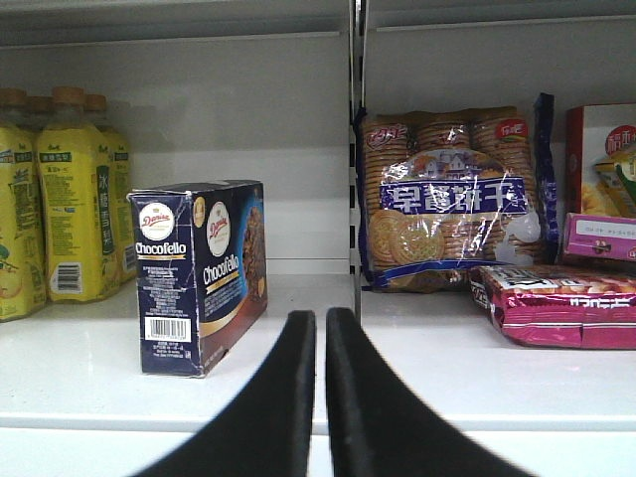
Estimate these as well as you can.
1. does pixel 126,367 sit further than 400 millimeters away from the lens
No.
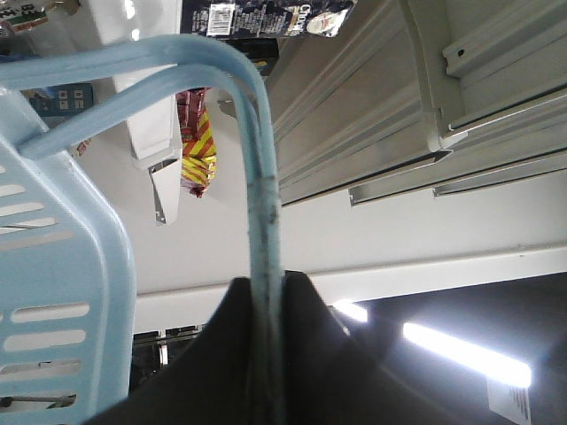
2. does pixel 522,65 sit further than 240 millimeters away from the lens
Yes.
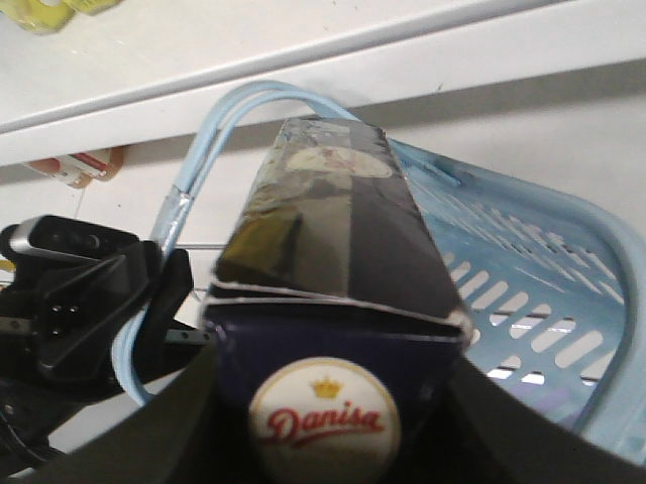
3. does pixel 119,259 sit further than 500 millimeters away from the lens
No.
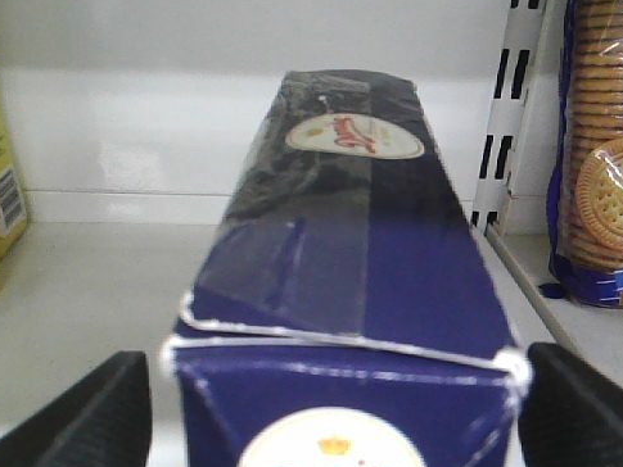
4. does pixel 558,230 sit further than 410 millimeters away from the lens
No.
